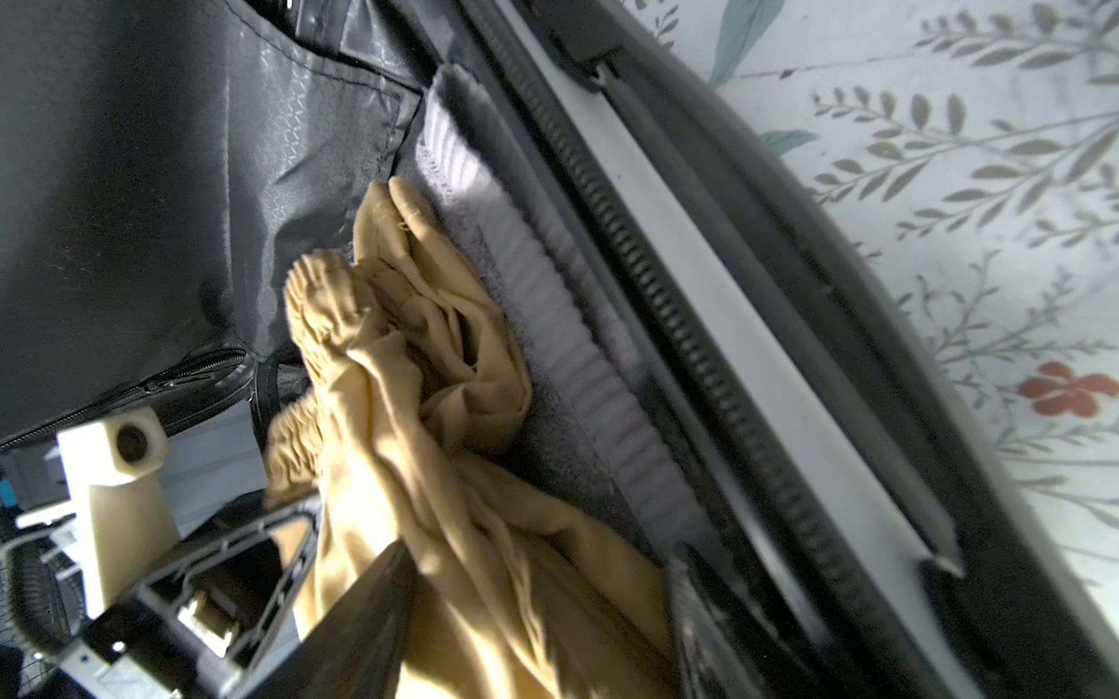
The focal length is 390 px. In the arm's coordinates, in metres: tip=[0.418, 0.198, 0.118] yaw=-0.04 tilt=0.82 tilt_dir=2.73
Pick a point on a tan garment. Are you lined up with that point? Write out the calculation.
Tan garment: at (538, 607)
Where the gripper would land if lowered straight down: (536, 564)
Error right in the image ≈ 0.009 m
Error up in the image ≈ -0.001 m
Image right, in the arm's axes = (cos(yaw), sin(yaw)) = (cos(-0.04), sin(-0.04)) = (0.999, -0.040)
Image up, in the arm's axes = (-sin(yaw), cos(yaw)) = (0.040, 0.999)
Move = error right × image right + error up × image up = 0.009 × (0.999, -0.040) + (-0.001) × (0.040, 0.999) = (0.009, -0.001) m
Target = tip + move = (0.418, 0.198) + (0.009, -0.001) = (0.427, 0.197) m
Distance to move = √(0.009² + (-0.001)²) = 0.009 m
Lined up (within 0.02 m)? 0.009 < 0.02, so yes
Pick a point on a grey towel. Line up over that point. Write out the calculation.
Grey towel: at (592, 452)
Where the gripper would land if lowered straight down: (536, 564)
Error right in the image ≈ -0.004 m
Error up in the image ≈ 0.016 m
Image right, in the arm's axes = (cos(yaw), sin(yaw)) = (cos(-0.04), sin(-0.04)) = (0.999, -0.040)
Image up, in the arm's axes = (-sin(yaw), cos(yaw)) = (0.040, 0.999)
Move = error right × image right + error up × image up = -0.004 × (0.999, -0.040) + 0.016 × (0.040, 0.999) = (-0.003, 0.016) m
Target = tip + move = (0.418, 0.198) + (-0.003, 0.016) = (0.415, 0.214) m
Distance to move = √((-0.003)² + 0.016²) = 0.016 m
Lined up before moving (within 0.02 m)? 0.016 < 0.02, so yes
